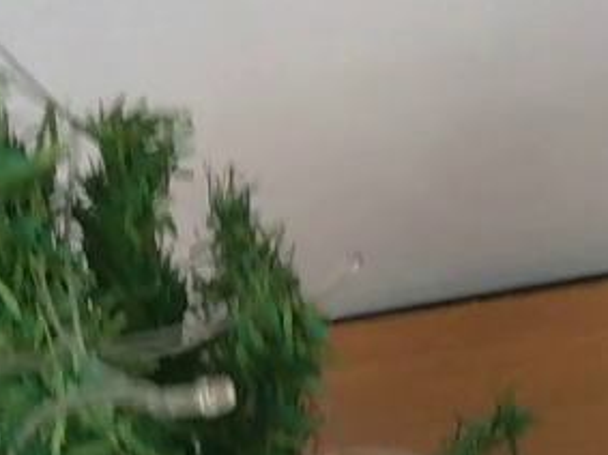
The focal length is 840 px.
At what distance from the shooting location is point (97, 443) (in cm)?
17.0

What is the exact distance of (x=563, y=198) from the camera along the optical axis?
1.974ft

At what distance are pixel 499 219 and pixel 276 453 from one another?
44.0 cm

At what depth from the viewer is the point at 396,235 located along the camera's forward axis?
0.648 m

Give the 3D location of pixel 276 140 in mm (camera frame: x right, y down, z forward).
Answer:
(-18, -60, 614)

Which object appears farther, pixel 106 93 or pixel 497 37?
pixel 106 93

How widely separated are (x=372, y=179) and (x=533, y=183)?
4.56 inches

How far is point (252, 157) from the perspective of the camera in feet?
2.056

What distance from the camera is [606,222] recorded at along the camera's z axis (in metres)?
0.609

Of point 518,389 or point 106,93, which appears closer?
point 518,389

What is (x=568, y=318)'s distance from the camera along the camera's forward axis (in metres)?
0.585

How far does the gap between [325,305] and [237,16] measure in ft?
0.839

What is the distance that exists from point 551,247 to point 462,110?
0.447ft

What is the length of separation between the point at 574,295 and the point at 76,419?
494 millimetres

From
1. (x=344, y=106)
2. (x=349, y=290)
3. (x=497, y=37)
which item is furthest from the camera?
(x=349, y=290)

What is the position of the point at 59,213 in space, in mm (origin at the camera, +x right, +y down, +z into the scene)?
(-54, -3, 194)

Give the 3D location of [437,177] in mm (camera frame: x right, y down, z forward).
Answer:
(97, -35, 610)

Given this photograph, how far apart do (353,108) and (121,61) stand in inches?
6.28

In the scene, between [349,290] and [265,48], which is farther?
[349,290]

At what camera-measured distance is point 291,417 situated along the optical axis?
0.216m

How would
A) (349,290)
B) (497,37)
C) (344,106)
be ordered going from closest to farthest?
1. (497,37)
2. (344,106)
3. (349,290)

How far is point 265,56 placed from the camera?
57.5 cm

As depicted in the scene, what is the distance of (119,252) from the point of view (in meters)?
0.209
